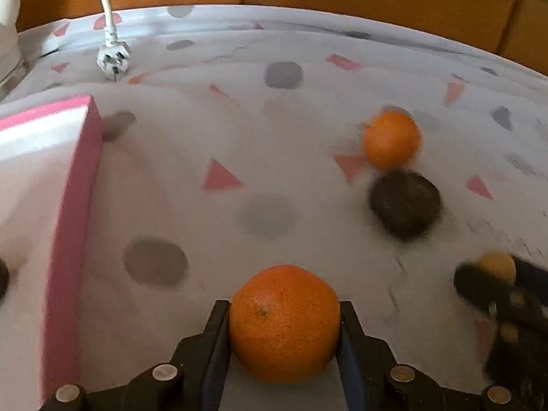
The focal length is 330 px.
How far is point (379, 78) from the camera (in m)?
0.253
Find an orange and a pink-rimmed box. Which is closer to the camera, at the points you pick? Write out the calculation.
Orange: pixel (284, 323), depth ≈ 9.6 cm
Pink-rimmed box: pixel (75, 235), depth ≈ 12.9 cm
Comparison: 9.6 < 12.9
Closer to the camera: orange
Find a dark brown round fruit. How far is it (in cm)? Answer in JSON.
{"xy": [403, 203], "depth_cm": 16.0}
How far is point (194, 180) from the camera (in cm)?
17.5
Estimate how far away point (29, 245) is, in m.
0.135
